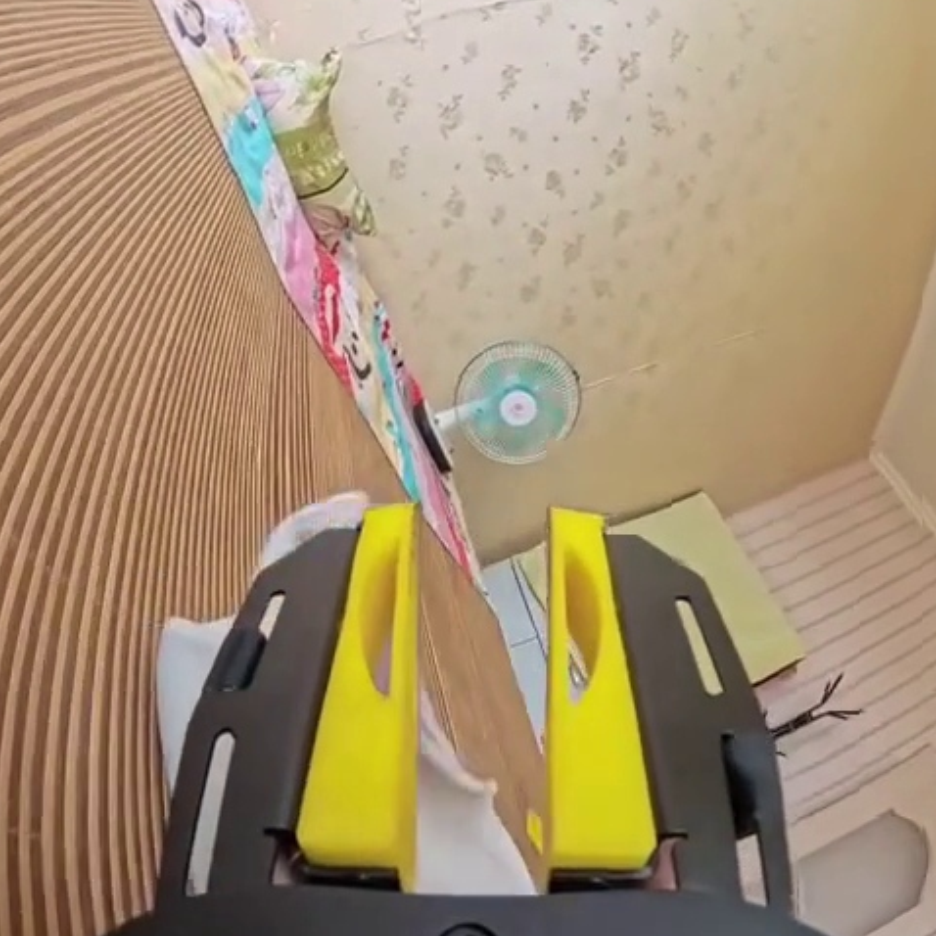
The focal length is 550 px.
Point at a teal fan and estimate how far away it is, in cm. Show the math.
Pixel: (514, 400)
Opposite edges: (460, 379), (573, 425)
Apparent size = √((573 - 460)² + (425 - 379)²) = 122 px
True size ≈ 44.6 cm
Distance from the camera = focal length × true size / apparent size = 550 × 44.6 / 122 = 201.1 cm
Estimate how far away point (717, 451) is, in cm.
304.4
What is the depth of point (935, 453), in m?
2.890
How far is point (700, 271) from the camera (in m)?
2.137
